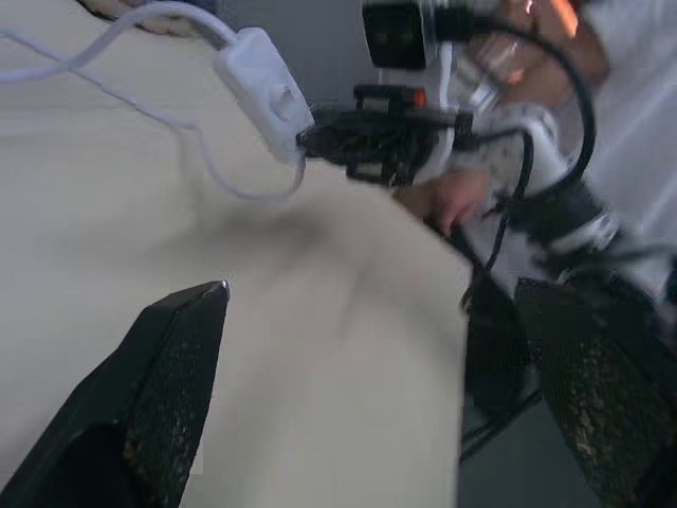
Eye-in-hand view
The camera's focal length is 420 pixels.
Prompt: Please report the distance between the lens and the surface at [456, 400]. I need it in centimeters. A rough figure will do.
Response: It's about 36cm away.

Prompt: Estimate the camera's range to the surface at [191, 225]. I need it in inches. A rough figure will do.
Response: Roughly 12in from the viewpoint.

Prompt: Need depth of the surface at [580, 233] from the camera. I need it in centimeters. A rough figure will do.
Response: 33cm, roughly.

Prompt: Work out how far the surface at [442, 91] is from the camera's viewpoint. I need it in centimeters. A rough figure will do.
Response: It's 26cm away.

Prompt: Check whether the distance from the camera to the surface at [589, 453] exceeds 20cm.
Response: No

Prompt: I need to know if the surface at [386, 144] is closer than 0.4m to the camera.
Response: Yes

